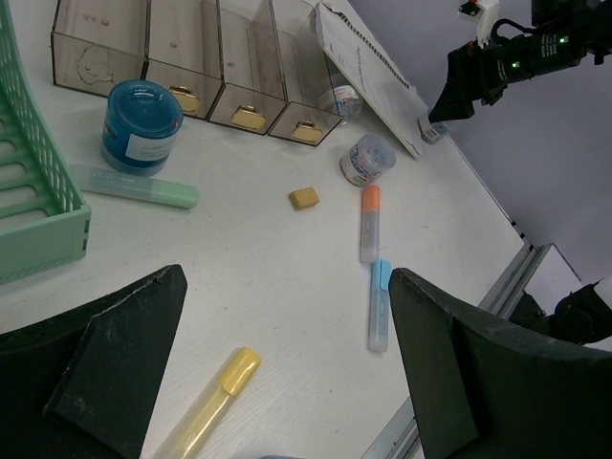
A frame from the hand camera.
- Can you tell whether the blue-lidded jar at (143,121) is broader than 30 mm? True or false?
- true
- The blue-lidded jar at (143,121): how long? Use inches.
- 3.5 in
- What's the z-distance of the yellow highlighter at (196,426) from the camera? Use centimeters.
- 30.2 cm
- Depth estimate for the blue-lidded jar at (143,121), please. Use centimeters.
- 32.7 cm
